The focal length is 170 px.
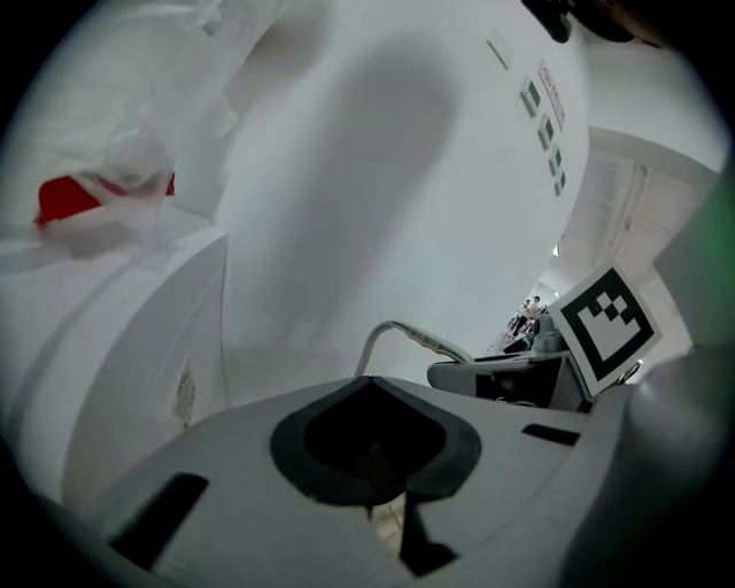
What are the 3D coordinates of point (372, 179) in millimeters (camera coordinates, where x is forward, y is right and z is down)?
(227, 11, -166)

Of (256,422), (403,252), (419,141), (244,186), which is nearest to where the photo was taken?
(256,422)

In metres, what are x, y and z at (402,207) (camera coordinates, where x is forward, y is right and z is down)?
(0.266, 0.061, -0.142)

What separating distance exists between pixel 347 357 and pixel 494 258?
50.9 centimetres

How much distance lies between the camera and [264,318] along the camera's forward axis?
281 mm

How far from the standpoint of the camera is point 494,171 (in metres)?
0.284

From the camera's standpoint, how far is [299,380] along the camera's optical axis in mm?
415

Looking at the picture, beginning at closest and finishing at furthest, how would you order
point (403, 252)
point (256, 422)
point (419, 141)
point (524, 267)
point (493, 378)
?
point (256, 422), point (493, 378), point (419, 141), point (403, 252), point (524, 267)

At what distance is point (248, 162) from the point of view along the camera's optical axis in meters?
0.158

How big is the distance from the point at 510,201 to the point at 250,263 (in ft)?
1.965

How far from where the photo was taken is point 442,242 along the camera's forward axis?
0.338 m

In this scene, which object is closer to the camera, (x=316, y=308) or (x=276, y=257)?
(x=276, y=257)

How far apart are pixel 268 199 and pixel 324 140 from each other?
106mm

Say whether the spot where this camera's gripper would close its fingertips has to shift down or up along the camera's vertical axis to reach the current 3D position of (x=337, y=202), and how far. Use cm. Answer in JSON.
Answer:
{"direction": "up", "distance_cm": 18.2}

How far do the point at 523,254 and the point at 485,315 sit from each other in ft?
0.920

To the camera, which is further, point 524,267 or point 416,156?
point 524,267

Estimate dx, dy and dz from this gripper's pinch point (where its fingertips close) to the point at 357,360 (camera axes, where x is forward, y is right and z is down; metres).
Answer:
(0.344, -0.029, 0.131)

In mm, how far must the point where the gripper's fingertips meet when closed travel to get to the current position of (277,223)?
222

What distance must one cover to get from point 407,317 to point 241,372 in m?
0.418

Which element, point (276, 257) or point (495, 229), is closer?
point (276, 257)

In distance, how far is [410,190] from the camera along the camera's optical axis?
254 mm

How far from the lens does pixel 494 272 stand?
481 millimetres

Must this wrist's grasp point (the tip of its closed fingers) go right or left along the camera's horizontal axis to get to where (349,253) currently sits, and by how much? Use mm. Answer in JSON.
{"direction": "left", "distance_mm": 34}

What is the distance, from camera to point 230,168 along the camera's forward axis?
0.499ft

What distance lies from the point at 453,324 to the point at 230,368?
64.2cm

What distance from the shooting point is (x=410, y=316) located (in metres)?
0.430

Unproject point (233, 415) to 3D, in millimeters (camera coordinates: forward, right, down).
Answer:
(54, -57, 53)
